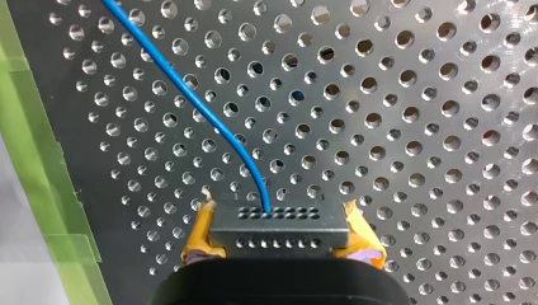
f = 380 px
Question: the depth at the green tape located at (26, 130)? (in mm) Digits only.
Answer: 257

